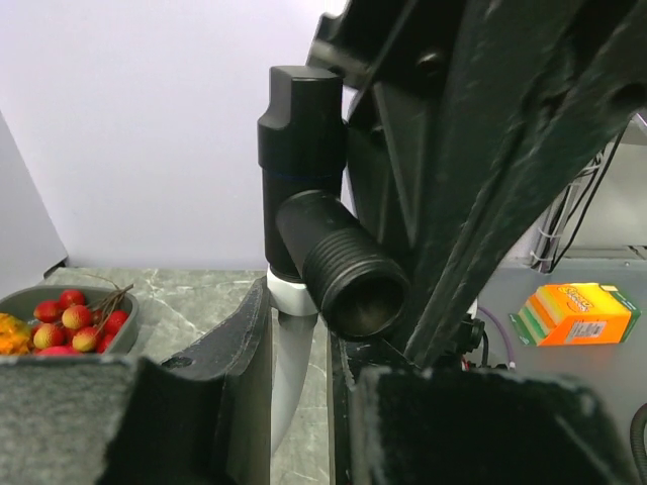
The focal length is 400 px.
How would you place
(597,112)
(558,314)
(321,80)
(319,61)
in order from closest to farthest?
(597,112) < (321,80) < (319,61) < (558,314)

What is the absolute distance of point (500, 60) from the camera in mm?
70

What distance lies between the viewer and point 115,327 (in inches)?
24.16

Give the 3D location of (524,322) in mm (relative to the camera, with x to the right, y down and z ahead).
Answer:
(335, 129, 651)

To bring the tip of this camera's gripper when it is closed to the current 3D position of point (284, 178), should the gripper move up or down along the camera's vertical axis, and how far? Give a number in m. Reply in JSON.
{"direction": "up", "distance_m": 0.036}

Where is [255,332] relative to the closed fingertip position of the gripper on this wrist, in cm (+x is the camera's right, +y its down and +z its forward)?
(-1.0, 0.3, -5.5)

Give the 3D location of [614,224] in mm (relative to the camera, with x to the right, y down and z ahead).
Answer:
(615, -43, 824)

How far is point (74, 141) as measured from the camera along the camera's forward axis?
0.733 meters

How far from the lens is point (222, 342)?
8.9cm

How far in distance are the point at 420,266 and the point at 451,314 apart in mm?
15

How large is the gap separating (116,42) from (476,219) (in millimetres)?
736

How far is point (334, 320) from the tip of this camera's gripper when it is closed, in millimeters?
67

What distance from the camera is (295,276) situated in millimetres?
122

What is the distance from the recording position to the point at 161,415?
32 millimetres

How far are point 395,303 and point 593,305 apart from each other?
0.645 m

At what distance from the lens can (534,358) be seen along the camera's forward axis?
1.961ft

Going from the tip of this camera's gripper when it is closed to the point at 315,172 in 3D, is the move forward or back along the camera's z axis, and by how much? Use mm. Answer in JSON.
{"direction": "back", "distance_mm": 44}

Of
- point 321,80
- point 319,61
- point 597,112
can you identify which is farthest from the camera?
point 319,61

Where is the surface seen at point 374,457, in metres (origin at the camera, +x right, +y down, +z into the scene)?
(0.004, 0.016, 0.030)

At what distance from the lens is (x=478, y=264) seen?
3.38 inches

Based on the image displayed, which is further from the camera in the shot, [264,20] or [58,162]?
[58,162]

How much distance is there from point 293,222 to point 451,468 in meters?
0.079

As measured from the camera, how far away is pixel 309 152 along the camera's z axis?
0.102 metres

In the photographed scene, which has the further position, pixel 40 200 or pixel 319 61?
pixel 40 200

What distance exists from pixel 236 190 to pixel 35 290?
15.31 inches

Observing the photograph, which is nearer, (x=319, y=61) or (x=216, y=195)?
(x=319, y=61)

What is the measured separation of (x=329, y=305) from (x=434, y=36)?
67 mm
